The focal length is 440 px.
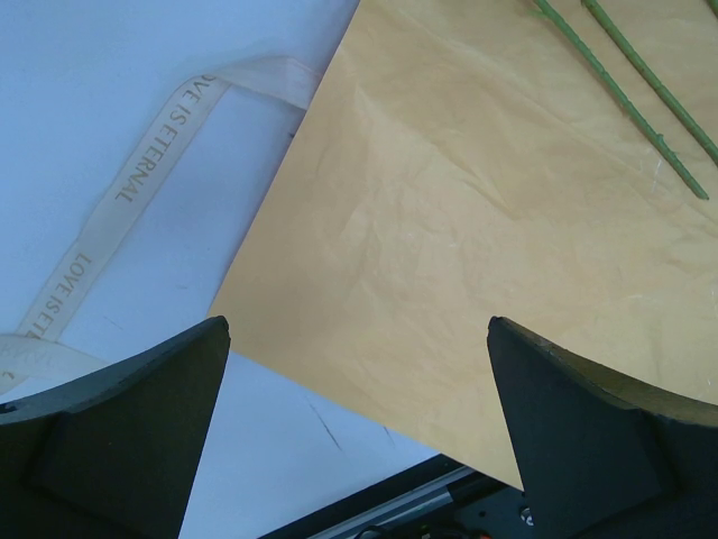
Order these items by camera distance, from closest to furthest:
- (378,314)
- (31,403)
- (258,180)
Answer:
1. (31,403)
2. (258,180)
3. (378,314)

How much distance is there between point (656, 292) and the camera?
32.2 cm

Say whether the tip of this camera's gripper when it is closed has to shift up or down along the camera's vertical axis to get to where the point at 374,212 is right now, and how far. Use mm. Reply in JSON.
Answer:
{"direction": "up", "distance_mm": 59}

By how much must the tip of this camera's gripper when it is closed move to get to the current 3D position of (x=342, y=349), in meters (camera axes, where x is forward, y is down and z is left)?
(0.164, 0.035, 0.013)

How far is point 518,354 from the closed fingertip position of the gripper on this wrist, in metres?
0.053

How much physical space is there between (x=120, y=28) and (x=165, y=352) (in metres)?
0.241

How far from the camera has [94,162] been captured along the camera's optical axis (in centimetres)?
27.4

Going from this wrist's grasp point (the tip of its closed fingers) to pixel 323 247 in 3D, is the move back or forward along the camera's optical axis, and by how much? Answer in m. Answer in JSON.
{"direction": "forward", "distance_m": 0.143}

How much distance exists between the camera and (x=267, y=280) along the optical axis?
298 mm

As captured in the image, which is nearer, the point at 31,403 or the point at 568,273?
the point at 31,403

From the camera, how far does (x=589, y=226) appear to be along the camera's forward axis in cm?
30.5

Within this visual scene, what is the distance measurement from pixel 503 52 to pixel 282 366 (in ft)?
0.835

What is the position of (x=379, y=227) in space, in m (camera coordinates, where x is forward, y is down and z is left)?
(0.290, -0.032, -0.011)

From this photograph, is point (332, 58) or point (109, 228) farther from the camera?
point (109, 228)

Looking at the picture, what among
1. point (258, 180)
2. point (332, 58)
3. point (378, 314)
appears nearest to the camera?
point (332, 58)

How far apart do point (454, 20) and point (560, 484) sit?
263 millimetres

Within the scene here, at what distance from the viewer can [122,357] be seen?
1.010 ft

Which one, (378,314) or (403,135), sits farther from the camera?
(378,314)

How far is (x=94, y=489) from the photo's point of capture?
0.076 m

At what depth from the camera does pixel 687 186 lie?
11.96 inches

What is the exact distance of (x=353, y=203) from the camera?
28.5 centimetres

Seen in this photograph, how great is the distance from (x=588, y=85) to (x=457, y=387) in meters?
0.225

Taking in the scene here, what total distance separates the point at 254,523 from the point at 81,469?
1.083 feet

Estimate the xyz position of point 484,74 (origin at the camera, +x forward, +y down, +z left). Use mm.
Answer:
(274, -126, -76)

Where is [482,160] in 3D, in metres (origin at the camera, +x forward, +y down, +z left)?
(0.286, -0.076, -0.078)

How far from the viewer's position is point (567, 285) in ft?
1.033

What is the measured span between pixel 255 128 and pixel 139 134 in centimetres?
7.2
